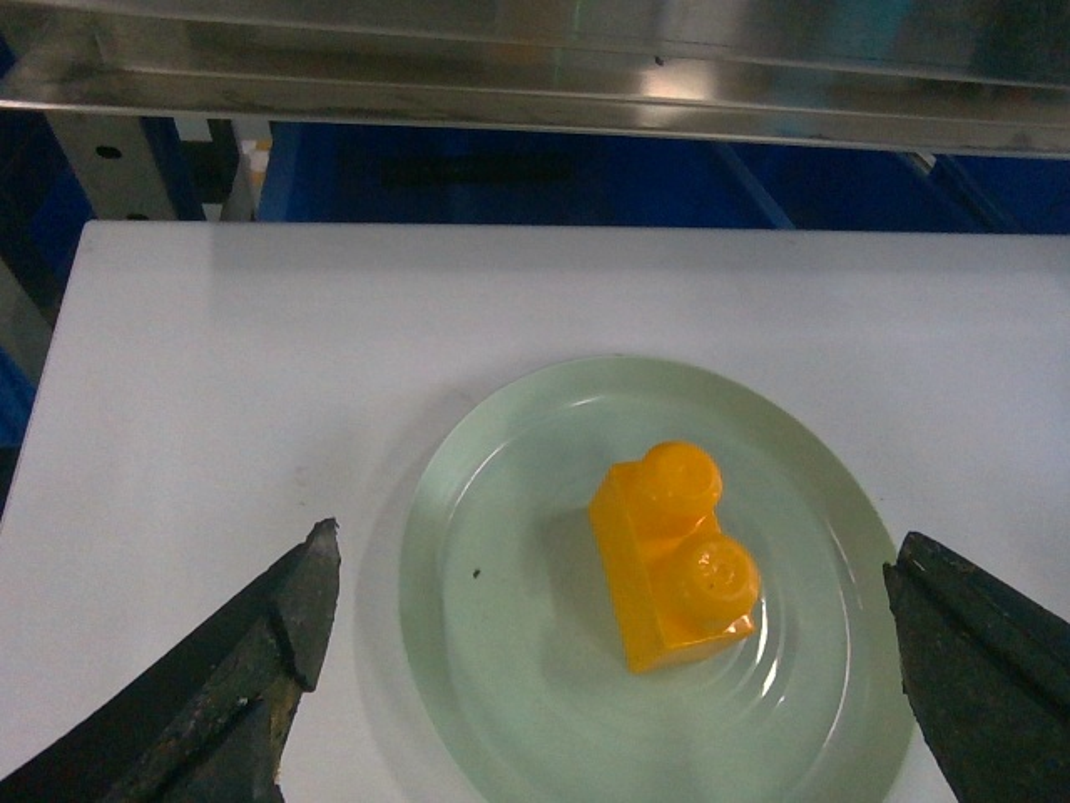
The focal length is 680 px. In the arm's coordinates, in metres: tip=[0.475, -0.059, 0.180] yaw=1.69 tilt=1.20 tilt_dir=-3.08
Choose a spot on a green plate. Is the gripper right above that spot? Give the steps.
Green plate: at (502, 670)
Spot straight below the gripper: (522, 758)
Gap right in the image: about -0.008 m
Gap up in the image: about 0.025 m
Image right, in the arm's axes = (cos(yaw), sin(yaw)) = (cos(1.69), sin(1.69)) = (-0.119, 0.993)
Image up, in the arm's axes = (-sin(yaw), cos(yaw)) = (-0.993, -0.119)
Move = gap right * image right + gap up * image up = -0.008 * (-0.119, 0.993) + 0.025 * (-0.993, -0.119) = (-0.024, -0.011) m
New position = tip + move = (0.475, -0.059) + (-0.024, -0.011) = (0.451, -0.070) m
Distance to move = sqrt((-0.024)^2 + (-0.011)^2) = 0.026 m
Lined up (within 0.02 m)? 0.026 >= 0.02, so no
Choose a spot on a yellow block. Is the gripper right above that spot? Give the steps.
Yellow block: at (672, 561)
Spot straight below the gripper: (522, 758)
Gap right in the image: about 0.040 m
Gap up in the image: about 0.046 m
Image right, in the arm's axes = (cos(yaw), sin(yaw)) = (cos(1.69), sin(1.69)) = (-0.119, 0.993)
Image up, in the arm's axes = (-sin(yaw), cos(yaw)) = (-0.993, -0.119)
Move = gap right * image right + gap up * image up = 0.040 * (-0.119, 0.993) + 0.046 * (-0.993, -0.119) = (-0.050, 0.034) m
New position = tip + move = (0.475, -0.059) + (-0.050, 0.034) = (0.425, -0.025) m
Distance to move = sqrt((-0.050)^2 + 0.034^2) = 0.060 m
Lined up (within 0.02 m)? 0.060 >= 0.02, so no
